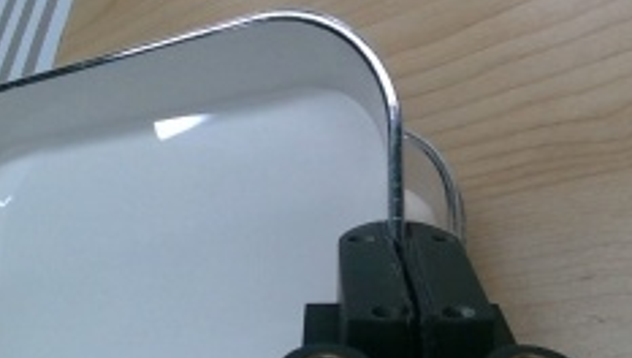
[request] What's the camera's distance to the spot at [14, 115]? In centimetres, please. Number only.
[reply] 17.9
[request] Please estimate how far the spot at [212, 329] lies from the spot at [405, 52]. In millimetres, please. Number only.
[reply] 116
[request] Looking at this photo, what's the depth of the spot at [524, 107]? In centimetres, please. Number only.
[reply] 16.9
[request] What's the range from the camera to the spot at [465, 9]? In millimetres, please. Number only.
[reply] 201
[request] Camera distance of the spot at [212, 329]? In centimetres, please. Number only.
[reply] 13.9
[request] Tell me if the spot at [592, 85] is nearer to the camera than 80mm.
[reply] No
